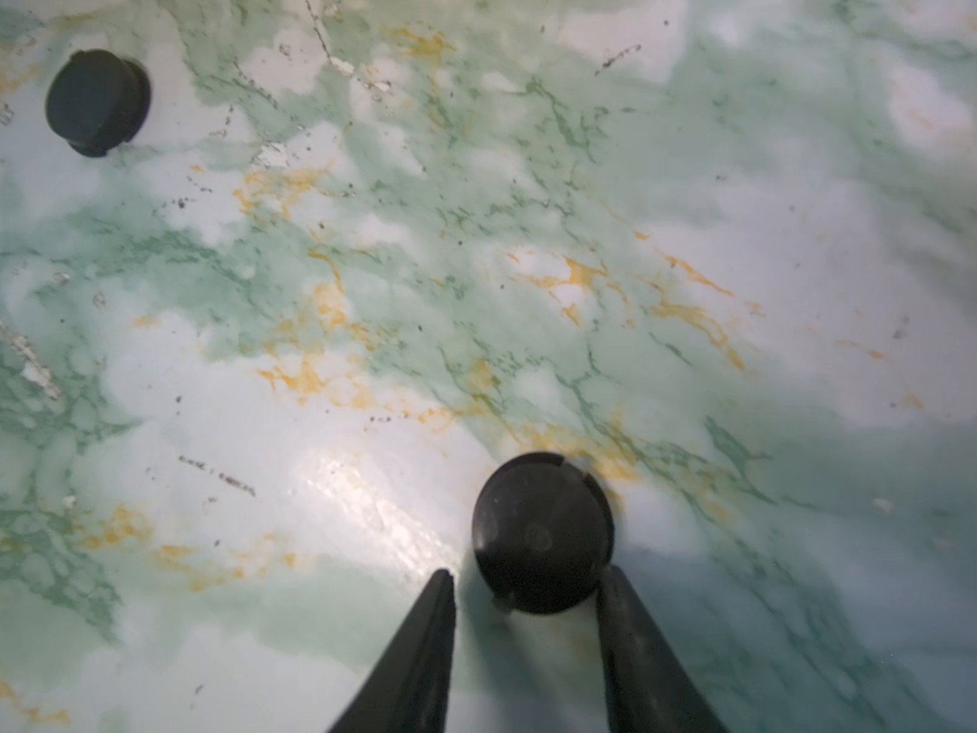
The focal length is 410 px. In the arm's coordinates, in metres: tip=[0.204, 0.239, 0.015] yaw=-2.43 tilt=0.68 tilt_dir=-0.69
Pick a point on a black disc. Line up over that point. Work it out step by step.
Black disc: at (543, 523)
Going straight down, the gripper lands at: (517, 592)
Error right in the image ~ 0.006 m
Error up in the image ~ 0.015 m
Image right, in the arm's axes = (cos(yaw), sin(yaw)) = (cos(-2.43), sin(-2.43)) = (-0.757, -0.653)
Image up, in the arm's axes = (-sin(yaw), cos(yaw)) = (0.653, -0.757)
Move = error right * image right + error up * image up = 0.006 * (-0.757, -0.653) + 0.015 * (0.653, -0.757) = (0.005, -0.015) m
Goal = tip + move = (0.204, 0.239) + (0.005, -0.015) = (0.209, 0.224) m
Distance to move = sqrt(0.005**2 + (-0.015)**2) = 0.016 m
Lined up already (within 0.02 m)? 0.016 < 0.02, so yes
